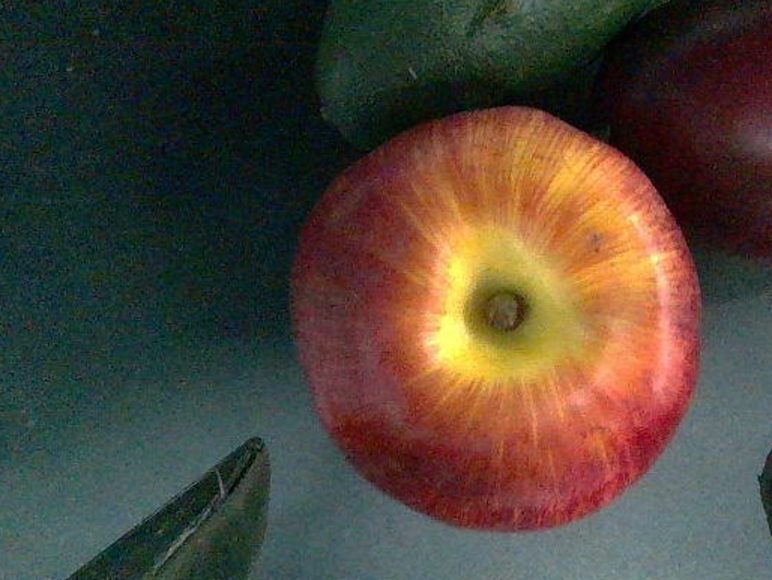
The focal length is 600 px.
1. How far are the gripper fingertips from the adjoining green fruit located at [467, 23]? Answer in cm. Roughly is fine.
Looks like 8 centimeters.
